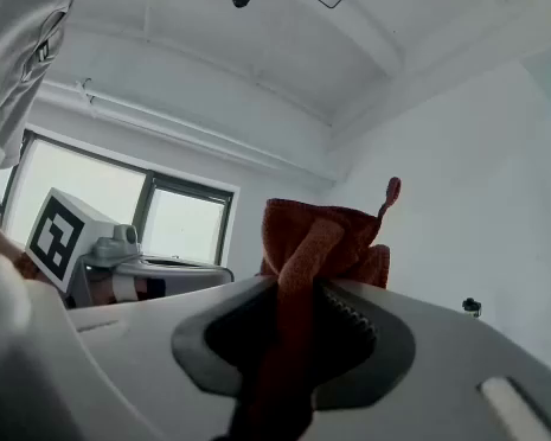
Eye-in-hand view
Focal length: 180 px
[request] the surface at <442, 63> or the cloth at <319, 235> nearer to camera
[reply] the cloth at <319, 235>
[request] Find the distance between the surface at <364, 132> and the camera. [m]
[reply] 1.74m
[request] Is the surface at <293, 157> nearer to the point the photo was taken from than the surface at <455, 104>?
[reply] no
